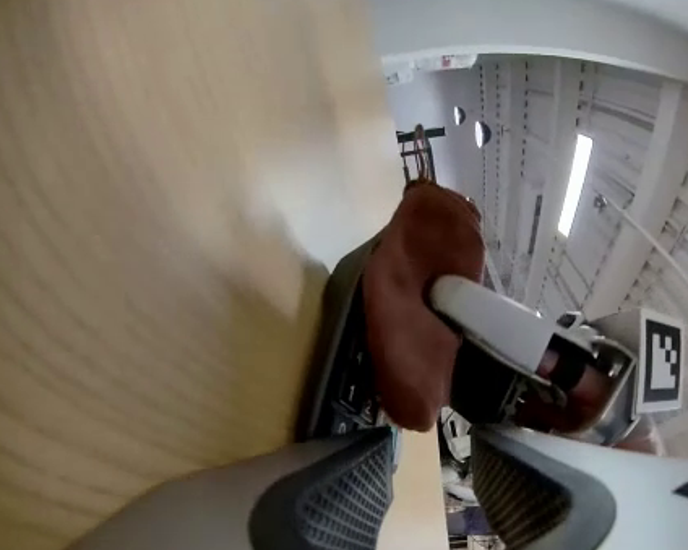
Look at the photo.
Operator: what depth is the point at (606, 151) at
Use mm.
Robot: 1563 mm.
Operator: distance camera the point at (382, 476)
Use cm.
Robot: 8.8 cm.
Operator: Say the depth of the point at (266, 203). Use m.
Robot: 0.106 m.
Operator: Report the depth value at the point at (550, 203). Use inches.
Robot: 105.3 in.
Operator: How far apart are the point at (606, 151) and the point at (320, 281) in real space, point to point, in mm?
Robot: 3434 mm.
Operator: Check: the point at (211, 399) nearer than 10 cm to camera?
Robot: Yep.
